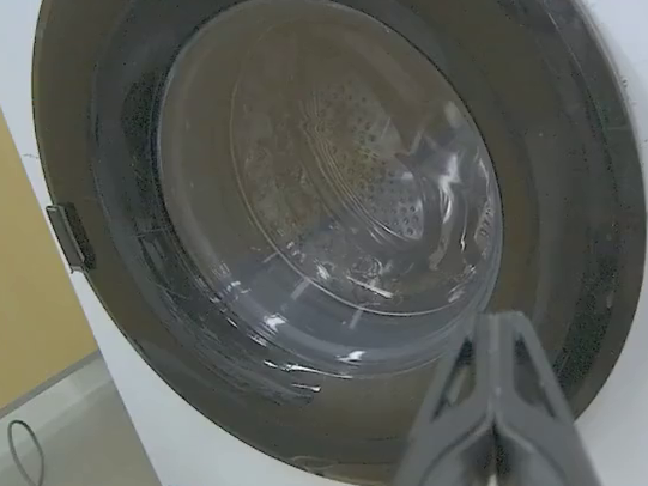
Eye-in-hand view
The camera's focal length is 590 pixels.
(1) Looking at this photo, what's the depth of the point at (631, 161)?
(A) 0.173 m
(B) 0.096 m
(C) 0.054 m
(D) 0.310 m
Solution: D
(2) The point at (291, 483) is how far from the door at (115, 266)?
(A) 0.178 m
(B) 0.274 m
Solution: B
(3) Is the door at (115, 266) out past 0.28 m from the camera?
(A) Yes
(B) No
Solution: A
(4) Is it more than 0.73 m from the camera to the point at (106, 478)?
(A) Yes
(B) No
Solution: A
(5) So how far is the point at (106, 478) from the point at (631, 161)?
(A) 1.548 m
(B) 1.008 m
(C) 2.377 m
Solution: B
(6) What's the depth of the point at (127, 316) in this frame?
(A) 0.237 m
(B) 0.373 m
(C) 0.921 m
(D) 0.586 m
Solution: D
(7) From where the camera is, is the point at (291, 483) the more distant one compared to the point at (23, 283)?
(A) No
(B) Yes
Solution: A
